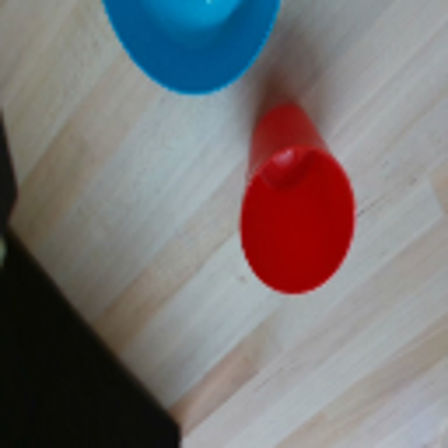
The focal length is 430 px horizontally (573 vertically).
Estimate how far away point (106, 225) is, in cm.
37.3
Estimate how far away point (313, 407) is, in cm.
44.4
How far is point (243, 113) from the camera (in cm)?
33.5
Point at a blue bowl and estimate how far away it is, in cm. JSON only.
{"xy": [194, 47], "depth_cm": 30.9}
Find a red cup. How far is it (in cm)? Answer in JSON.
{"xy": [299, 215], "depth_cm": 32.8}
